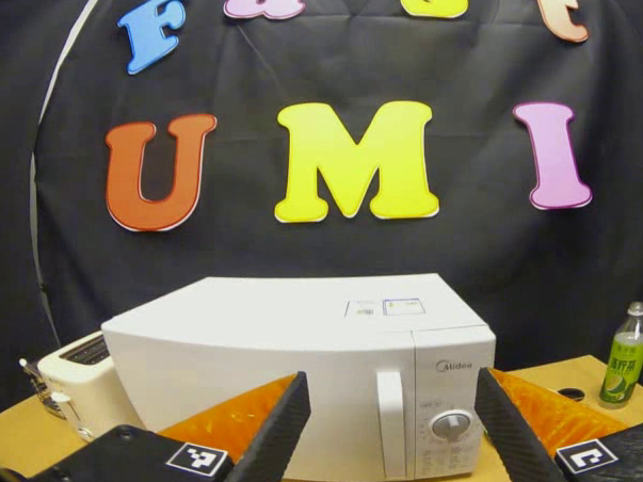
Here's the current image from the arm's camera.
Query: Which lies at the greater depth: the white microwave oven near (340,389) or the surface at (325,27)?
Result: the surface at (325,27)
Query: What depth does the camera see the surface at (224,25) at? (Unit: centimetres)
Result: 68.2 centimetres
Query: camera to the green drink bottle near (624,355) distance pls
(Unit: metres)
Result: 0.305 metres
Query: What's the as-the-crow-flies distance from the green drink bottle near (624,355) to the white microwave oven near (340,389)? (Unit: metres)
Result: 0.395 metres
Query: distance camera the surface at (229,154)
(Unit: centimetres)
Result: 69.7 centimetres
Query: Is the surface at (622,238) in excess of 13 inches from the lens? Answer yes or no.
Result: yes
